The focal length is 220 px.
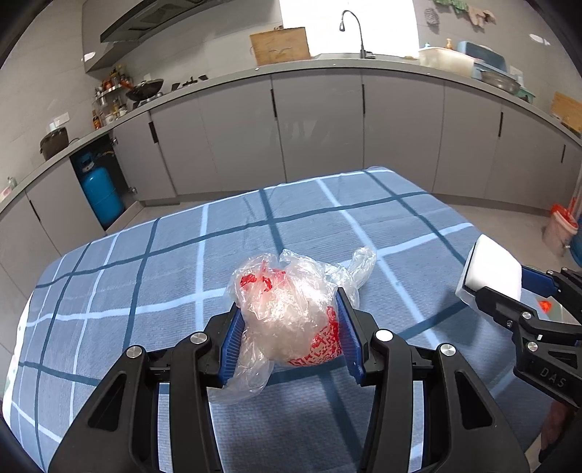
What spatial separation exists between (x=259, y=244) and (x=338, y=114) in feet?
3.03

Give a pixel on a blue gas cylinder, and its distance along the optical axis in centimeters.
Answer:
(102,192), 122.0 centimeters

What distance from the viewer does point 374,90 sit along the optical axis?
814mm

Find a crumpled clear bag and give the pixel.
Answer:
(287, 309)

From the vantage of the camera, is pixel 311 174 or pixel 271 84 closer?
pixel 271 84

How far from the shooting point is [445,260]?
0.23m

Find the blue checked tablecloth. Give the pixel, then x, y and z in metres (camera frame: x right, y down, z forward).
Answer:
(145, 291), at (-0.190, 0.070, 0.249)

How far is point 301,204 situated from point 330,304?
0.26 metres

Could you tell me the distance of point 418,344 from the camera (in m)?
0.16

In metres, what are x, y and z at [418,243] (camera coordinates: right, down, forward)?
(0.168, 0.006, 0.255)

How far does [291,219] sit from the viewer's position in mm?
320

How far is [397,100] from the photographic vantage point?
816mm

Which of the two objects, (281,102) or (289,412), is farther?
(281,102)

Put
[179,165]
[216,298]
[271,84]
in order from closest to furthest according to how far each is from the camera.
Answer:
[216,298] → [271,84] → [179,165]

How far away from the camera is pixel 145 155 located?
49.07 inches

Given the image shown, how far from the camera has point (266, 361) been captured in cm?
9.6

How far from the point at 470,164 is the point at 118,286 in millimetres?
1498

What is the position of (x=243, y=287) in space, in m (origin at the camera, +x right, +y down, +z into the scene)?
(-0.020, 0.022, 0.100)

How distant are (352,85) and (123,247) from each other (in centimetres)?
105.2

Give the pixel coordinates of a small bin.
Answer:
(560, 229)

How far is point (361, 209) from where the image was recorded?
32.6 centimetres
